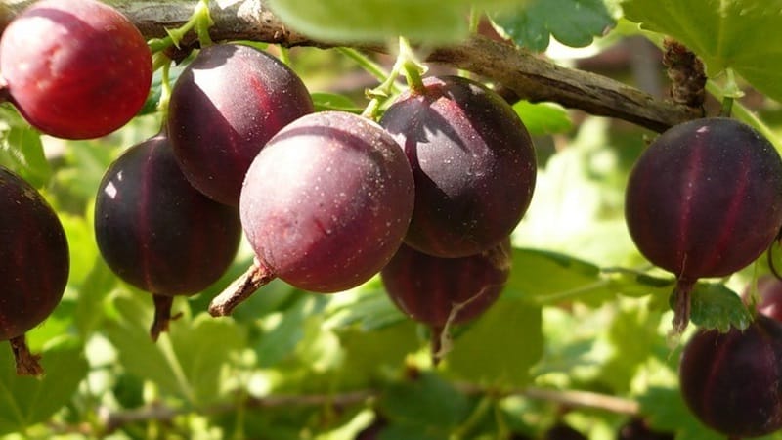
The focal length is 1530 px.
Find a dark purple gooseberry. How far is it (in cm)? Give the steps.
Pixel: (324, 205)
Edges: (228, 313), (384, 131)
Size in the image = √((384 - 228)² + (313 - 131)²) = 240 px
True size ≈ 2.3 cm
Depth = focal length × true size / size in the image = 1530 × 2.3 / 240 = 14.7 cm
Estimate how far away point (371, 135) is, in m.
0.150
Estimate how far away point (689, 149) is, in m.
0.163
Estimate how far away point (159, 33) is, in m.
0.165
